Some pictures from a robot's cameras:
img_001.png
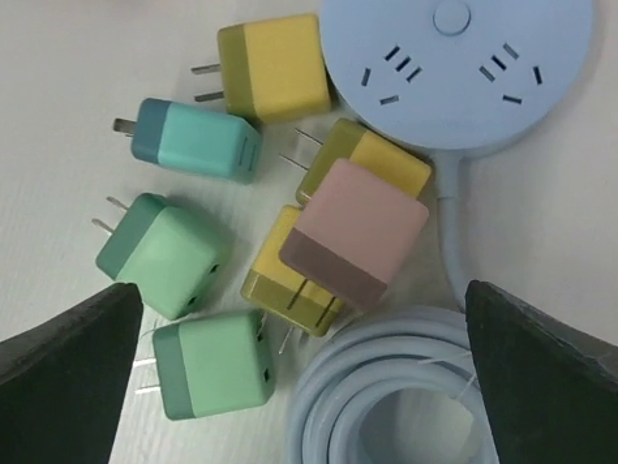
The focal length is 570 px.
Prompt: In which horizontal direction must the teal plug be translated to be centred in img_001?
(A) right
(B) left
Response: A

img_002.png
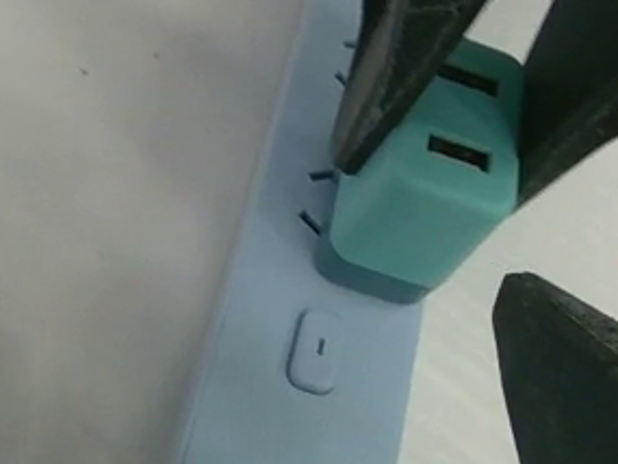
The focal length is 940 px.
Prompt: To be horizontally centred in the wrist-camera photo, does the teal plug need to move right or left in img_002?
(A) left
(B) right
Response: A

